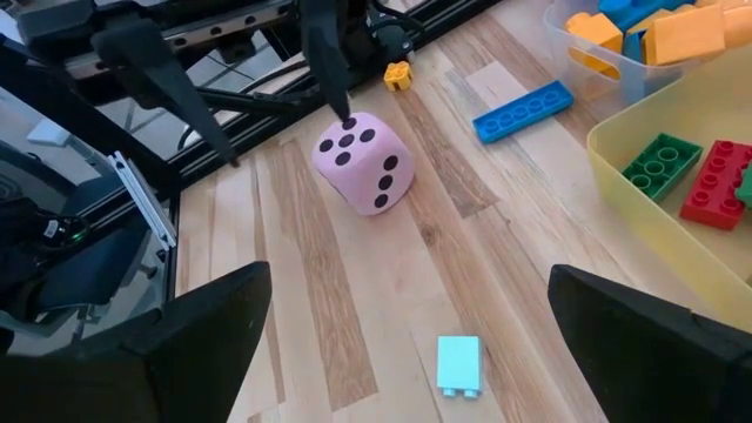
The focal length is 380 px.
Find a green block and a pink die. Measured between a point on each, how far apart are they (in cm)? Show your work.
Green block: at (664, 162), depth: about 30.1 cm
Pink die: at (361, 154), depth: about 35.9 cm
Offset across the image: about 24.4 cm
Depth offset = 35.9 - 30.1 = 5.8 cm
Total distance = sqrt(offset across the image^2 + depth offset^2) = sqrt(24.4^2 + 5.8^2) = 25.1 cm
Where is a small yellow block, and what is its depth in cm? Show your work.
Position in the image: (397, 76)
Edges: (384, 78), (412, 74)
Apparent span = sqrt((412 - 384)^2 + (78 - 74)^2) = 28 px
Actual span: about 3.7 cm
Distance from the camera = focal length * actual span / apparent span = 380 * 3.7 / 28 = 50.2 cm
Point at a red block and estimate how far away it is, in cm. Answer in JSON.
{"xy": [711, 207], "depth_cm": 27.2}
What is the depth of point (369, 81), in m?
0.552
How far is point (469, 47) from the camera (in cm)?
50.2
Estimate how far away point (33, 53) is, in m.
0.174
